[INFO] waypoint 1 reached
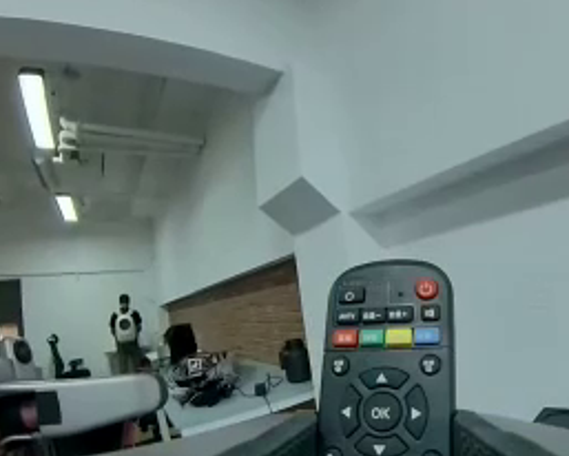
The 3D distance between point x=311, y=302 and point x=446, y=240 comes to 67.1 centimetres.
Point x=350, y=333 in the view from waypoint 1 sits 10.6 centimetres from the camera.
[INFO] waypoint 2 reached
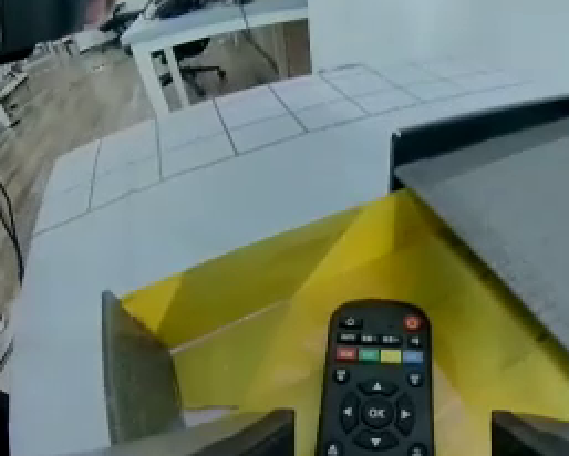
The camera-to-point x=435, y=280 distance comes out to 16.8 centimetres.
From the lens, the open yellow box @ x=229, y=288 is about 16.4 centimetres away.
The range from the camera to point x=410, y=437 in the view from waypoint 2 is 10.9 centimetres.
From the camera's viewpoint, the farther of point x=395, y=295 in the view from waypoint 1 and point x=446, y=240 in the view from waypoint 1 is point x=446, y=240 in the view from waypoint 1.
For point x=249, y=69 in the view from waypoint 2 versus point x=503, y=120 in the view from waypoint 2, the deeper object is point x=249, y=69 in the view from waypoint 2.
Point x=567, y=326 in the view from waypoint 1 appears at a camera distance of 65.5 centimetres.
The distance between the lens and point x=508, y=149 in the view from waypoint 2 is 15.5 centimetres.
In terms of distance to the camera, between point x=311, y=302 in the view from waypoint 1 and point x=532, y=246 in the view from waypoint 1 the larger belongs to point x=311, y=302 in the view from waypoint 1.
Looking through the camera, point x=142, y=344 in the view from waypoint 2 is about 14.9 centimetres away.
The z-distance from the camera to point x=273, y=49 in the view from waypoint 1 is 143.8 centimetres.
